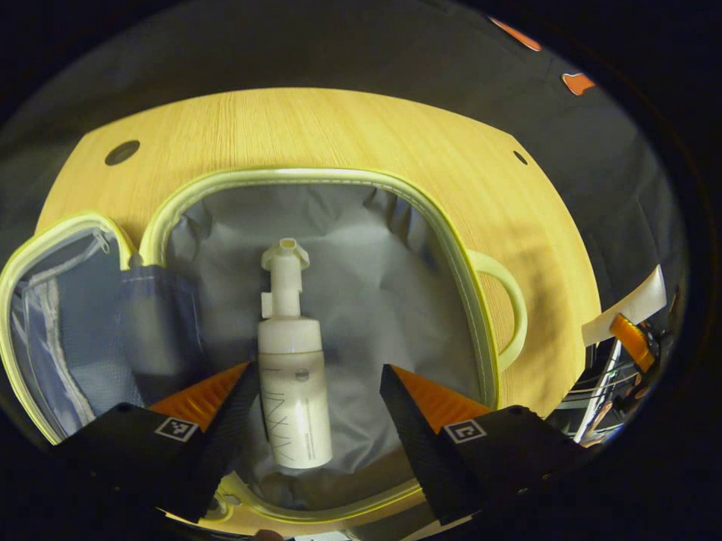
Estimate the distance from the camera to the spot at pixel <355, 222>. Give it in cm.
22.8 cm.
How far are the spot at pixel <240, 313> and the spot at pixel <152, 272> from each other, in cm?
8.4 cm.
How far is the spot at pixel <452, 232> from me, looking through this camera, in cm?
20.3 cm.
